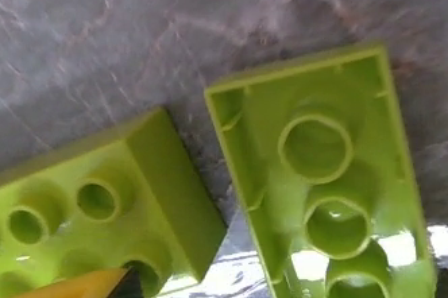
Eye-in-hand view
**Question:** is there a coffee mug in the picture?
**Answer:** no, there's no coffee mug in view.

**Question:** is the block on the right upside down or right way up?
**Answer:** it's upside down, with its hollow underside showing.

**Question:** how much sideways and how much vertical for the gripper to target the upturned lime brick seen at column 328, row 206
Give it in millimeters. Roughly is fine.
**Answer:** 8 millimetres right / 9 millimetres up.

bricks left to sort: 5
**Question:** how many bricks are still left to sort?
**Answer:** 5 bricks

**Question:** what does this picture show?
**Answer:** two lime green toy bricks sit on a shiny grey marbled surface, with a bit of something orange and black at the bottom edge.

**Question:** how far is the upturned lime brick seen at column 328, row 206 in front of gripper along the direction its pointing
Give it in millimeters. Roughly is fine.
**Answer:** Roughly 13 millimetres.

